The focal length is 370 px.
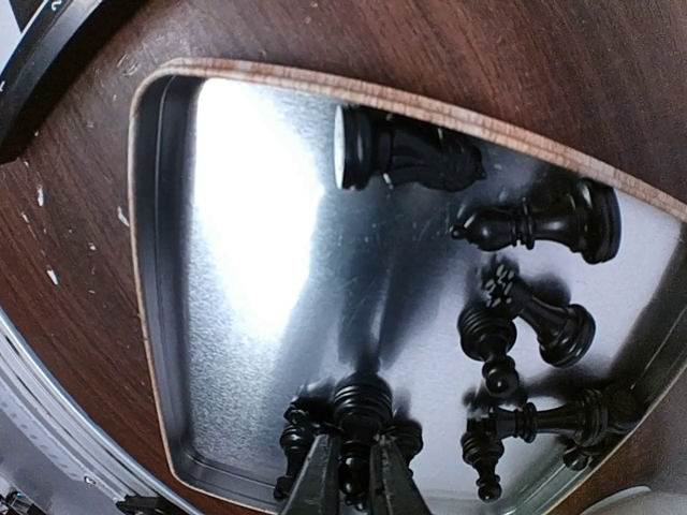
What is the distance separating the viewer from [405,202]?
0.08m

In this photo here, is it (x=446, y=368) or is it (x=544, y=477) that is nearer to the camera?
(x=446, y=368)

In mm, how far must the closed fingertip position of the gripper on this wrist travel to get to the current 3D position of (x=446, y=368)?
36

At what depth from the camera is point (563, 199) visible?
0.232ft

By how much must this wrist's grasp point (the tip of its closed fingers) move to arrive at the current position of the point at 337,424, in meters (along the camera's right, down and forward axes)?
(-0.005, -0.002, 0.013)

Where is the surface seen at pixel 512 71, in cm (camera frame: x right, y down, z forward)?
(3.6, -4.1, 6.8)

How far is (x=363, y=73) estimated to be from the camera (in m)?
0.07

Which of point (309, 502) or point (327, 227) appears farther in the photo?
point (327, 227)

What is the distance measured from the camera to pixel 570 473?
112mm

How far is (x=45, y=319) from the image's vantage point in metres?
0.12

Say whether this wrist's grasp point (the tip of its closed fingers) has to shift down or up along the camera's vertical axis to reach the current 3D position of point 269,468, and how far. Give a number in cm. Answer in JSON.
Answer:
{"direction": "down", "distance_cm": 3.9}

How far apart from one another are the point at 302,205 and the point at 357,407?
6.3 centimetres

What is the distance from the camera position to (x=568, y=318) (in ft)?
0.26

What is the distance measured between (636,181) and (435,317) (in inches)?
2.44

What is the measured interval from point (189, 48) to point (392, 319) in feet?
0.29

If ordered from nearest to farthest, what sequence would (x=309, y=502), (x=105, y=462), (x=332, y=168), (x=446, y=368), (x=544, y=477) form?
1. (x=309, y=502)
2. (x=332, y=168)
3. (x=446, y=368)
4. (x=544, y=477)
5. (x=105, y=462)

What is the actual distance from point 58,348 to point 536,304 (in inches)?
7.43

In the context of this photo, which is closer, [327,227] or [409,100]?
[409,100]

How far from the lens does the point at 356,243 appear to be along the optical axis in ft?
0.29

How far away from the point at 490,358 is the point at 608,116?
0.07 meters

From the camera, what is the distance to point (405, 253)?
89 millimetres

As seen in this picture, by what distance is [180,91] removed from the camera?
7.3 cm

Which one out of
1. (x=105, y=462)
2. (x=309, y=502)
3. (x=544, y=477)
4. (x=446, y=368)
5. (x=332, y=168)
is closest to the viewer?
(x=309, y=502)

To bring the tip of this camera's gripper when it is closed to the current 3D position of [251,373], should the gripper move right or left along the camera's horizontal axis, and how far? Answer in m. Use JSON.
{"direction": "left", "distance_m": 0.034}

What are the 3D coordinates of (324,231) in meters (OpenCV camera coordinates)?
(-0.006, -0.006, 0.088)

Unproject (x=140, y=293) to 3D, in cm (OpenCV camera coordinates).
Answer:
(-5.6, 1.0, 8.7)

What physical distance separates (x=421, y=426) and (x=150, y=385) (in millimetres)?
106
